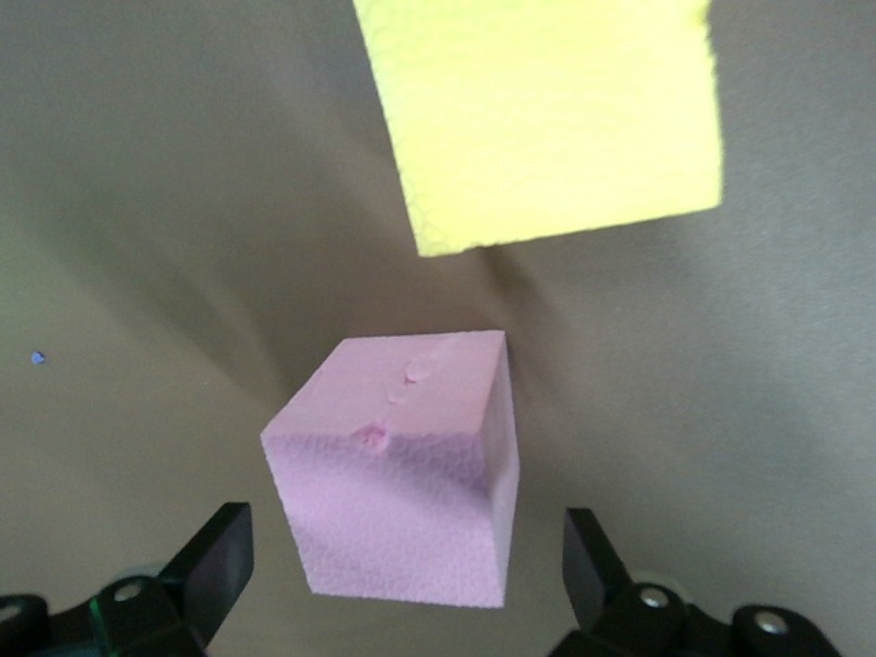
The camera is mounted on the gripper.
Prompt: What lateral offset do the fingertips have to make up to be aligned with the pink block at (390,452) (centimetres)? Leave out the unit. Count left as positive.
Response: 0.3

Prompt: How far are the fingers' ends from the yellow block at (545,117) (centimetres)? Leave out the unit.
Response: 12.6

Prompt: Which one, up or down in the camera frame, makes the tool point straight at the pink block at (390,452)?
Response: up

